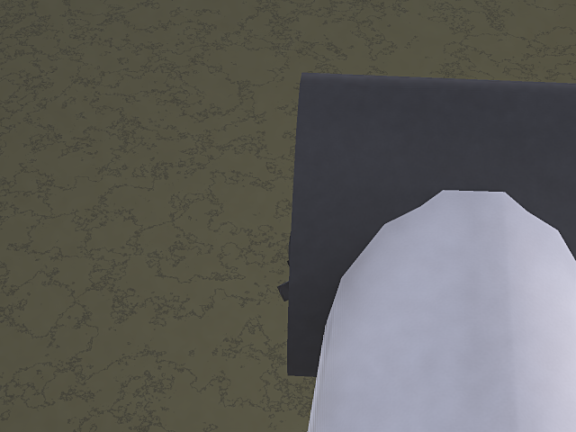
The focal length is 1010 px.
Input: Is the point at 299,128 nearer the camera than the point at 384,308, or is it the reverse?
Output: the point at 384,308
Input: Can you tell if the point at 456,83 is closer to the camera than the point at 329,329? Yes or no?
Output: no
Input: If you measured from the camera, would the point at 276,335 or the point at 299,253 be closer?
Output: the point at 299,253
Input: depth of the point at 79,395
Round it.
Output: 159 cm
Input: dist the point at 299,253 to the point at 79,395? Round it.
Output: 135 cm
